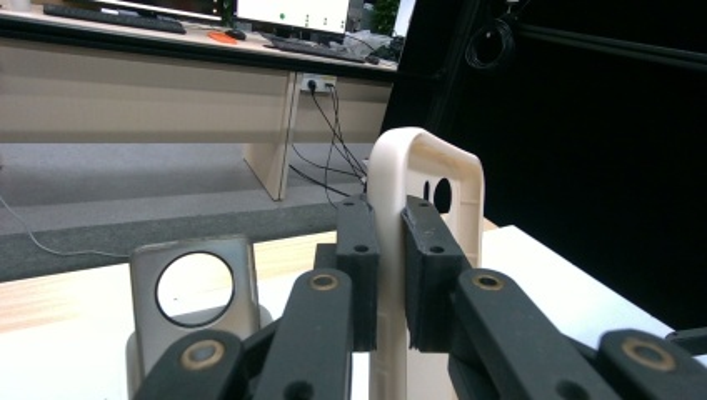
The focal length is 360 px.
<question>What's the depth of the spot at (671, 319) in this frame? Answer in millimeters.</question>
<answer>949</answer>
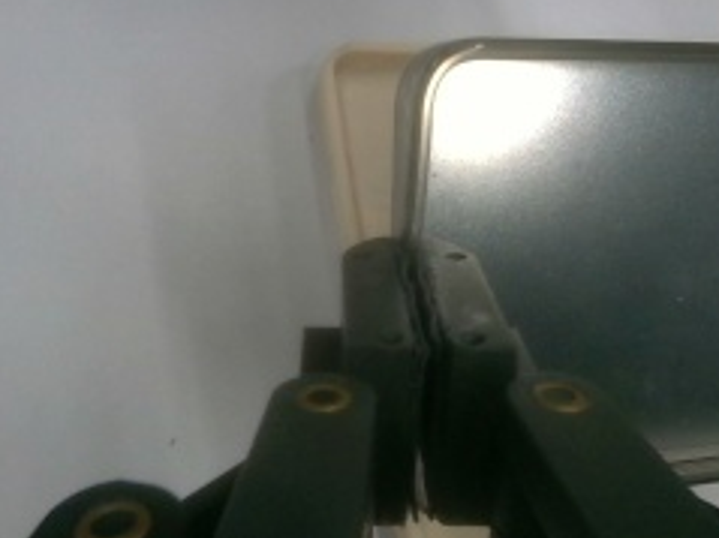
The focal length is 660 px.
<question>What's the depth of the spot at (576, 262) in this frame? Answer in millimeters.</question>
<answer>102</answer>
